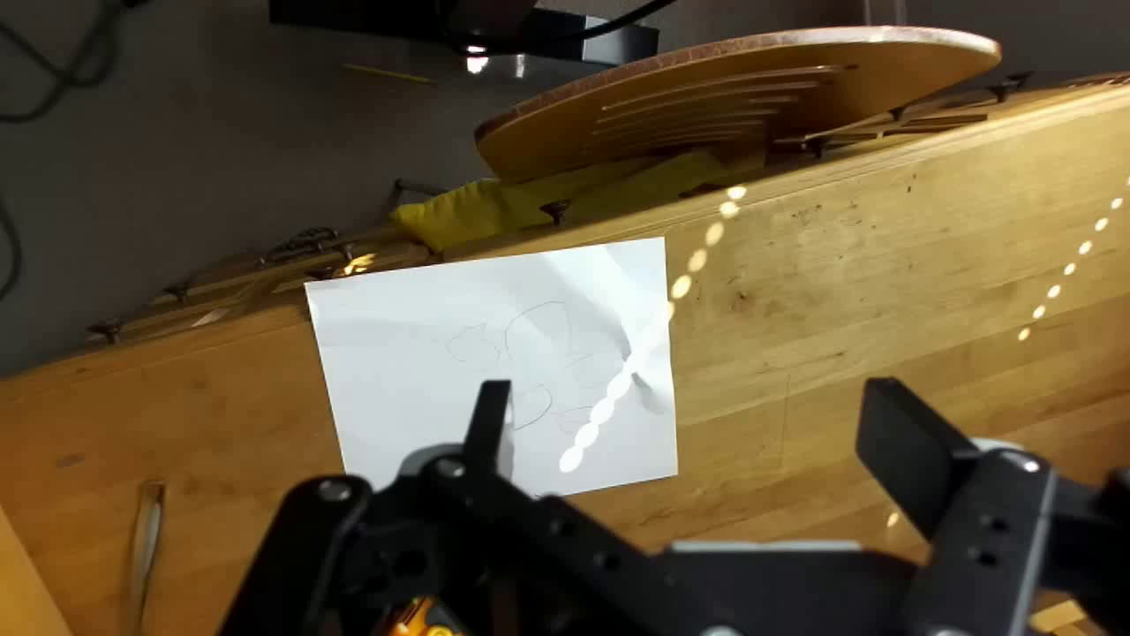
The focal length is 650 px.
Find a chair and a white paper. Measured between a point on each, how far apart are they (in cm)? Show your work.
Chair: at (742, 97), depth ~ 53.8 cm
White paper: at (494, 344), depth ~ 51.8 cm
Difference across the image ~ 28.9 cm
Depth difference = 53.8 - 51.8 = 2.0 cm
Straight-line distance = sqrt(difference across the image**2 + depth difference**2) = sqrt(28.9**2 + 2.0**2) = 29.0 cm
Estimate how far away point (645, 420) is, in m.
0.56
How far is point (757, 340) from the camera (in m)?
0.57
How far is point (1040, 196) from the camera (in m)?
0.58
